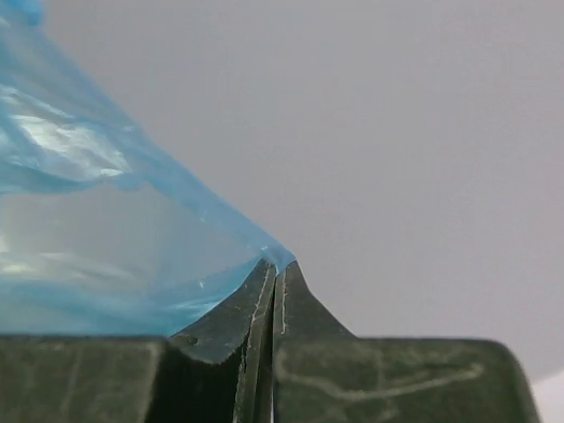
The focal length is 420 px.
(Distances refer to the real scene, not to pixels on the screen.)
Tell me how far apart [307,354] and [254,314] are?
65mm

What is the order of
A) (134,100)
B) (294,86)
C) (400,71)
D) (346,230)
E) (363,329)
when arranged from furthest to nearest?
(363,329) → (346,230) → (134,100) → (294,86) → (400,71)

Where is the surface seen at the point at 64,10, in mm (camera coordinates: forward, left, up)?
(406, 208, 193)

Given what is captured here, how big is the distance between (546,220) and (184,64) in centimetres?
40.3

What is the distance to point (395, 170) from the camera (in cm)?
43.4

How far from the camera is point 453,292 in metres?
0.490

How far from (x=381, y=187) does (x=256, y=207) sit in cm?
14.1

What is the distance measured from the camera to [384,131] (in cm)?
41.6

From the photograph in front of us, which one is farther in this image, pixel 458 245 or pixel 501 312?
pixel 501 312

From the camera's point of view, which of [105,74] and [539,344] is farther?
[539,344]

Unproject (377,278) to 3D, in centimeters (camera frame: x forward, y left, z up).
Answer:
(49.9, -11.4, -8.0)

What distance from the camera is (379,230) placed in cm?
47.0

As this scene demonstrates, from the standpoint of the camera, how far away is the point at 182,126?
0.448m

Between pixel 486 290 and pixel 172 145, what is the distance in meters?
0.392

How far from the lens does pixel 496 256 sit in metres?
0.460

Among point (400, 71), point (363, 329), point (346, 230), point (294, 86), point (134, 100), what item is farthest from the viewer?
point (363, 329)

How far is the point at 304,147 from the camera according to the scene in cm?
43.9

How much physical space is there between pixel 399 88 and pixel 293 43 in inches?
4.19

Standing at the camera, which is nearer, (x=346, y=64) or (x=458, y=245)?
(x=346, y=64)

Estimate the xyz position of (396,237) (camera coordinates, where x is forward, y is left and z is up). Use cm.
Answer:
(47.1, -12.9, -3.0)

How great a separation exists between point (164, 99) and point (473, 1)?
0.984ft

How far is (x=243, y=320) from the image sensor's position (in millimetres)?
91

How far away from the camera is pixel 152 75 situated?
42.6 cm
